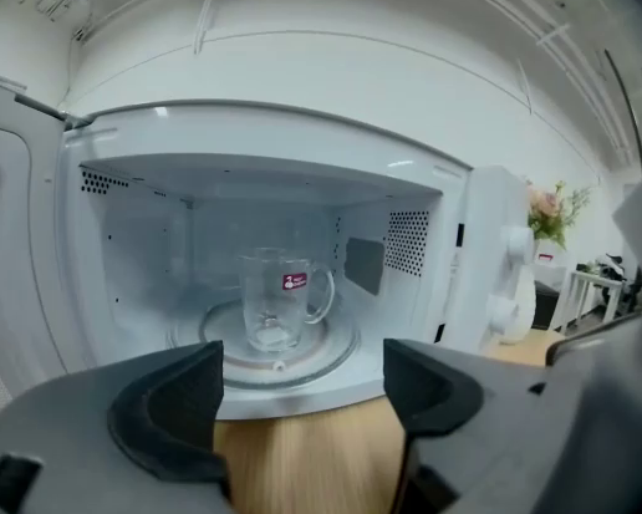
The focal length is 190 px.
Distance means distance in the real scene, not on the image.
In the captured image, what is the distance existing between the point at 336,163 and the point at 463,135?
5.85 inches

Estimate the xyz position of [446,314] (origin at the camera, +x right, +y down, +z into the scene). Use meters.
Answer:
(0.132, 0.061, 0.177)

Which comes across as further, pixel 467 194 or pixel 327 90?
pixel 467 194

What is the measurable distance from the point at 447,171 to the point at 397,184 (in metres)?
0.06

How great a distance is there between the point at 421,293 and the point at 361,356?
0.311 feet

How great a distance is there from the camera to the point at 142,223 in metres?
0.17

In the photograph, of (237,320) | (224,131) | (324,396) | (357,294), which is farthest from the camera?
(357,294)

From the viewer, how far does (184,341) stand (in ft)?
0.56

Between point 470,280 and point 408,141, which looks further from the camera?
point 470,280

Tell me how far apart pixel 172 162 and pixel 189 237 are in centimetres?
26.1

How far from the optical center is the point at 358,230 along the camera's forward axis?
297 mm

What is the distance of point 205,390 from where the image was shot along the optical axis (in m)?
0.06

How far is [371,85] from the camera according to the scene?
0.348 ft

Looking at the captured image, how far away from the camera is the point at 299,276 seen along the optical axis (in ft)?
0.54

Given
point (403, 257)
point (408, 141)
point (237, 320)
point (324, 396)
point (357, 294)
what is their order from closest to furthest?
point (408, 141) → point (324, 396) → point (403, 257) → point (237, 320) → point (357, 294)

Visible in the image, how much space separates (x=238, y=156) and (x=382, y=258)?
0.20 meters

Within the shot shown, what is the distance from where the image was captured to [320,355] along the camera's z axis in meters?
0.19

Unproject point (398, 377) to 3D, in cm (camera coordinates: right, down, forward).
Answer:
(3.3, 5.1, 7.0)

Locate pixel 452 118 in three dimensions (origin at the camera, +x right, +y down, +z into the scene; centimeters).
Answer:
(12.8, -13.0, 13.6)

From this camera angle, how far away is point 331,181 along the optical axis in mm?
147

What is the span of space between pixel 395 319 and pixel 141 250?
315 millimetres

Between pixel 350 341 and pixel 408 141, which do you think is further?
pixel 350 341

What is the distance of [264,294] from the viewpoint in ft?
0.52
